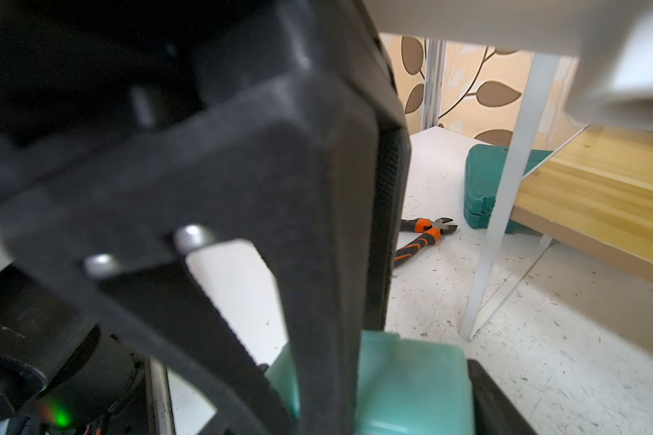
Tell me the along-axis distance from the gripper's tips to the green case seen at <477, 179>.
A) 660 millimeters
B) 1254 millimeters
C) 347 millimeters
D) 183 millimeters
Answer:
C
Which direction and how far sideways to align the fingertips with the green case seen at <477, 179>?
A) right: 179 millimeters
B) left: 179 millimeters
Answer:
A
